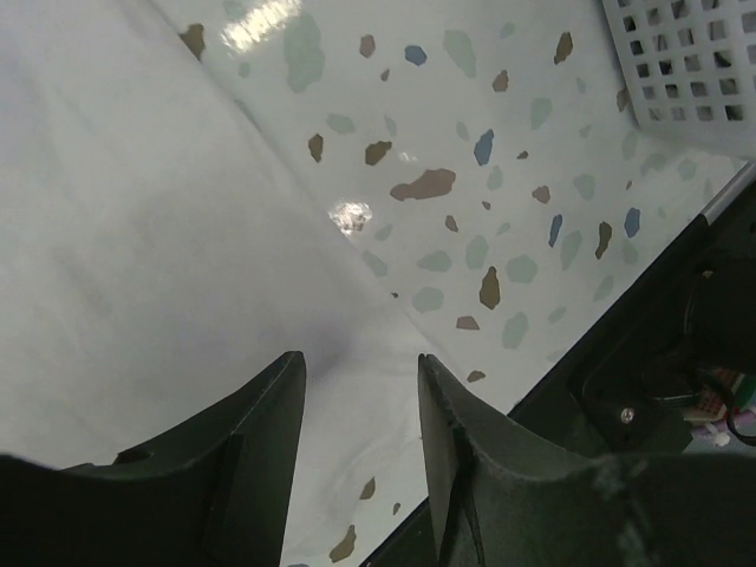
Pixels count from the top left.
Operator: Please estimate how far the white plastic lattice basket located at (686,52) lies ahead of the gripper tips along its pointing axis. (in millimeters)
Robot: 106 mm
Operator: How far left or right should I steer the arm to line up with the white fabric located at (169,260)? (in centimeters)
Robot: Left: 6.9 cm
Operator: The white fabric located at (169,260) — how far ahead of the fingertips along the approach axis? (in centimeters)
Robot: 3.7 cm
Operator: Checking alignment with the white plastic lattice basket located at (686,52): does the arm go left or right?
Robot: Right
